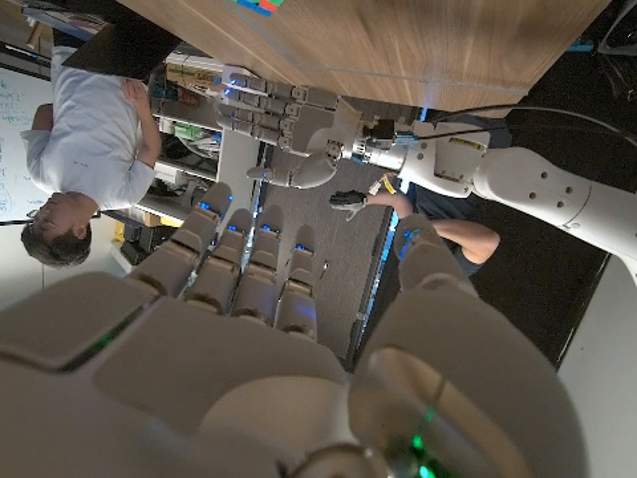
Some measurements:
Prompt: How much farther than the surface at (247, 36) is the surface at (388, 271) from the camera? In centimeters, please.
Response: 156.8

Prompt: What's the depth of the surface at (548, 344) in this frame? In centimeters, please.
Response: 193.8

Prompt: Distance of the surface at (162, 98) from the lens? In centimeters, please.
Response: 194.7

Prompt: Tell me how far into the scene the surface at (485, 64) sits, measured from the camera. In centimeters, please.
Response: 47.1

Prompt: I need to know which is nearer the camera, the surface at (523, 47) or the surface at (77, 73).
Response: surface at (523, 47)

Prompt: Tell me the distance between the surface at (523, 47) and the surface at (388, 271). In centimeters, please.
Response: 180.5

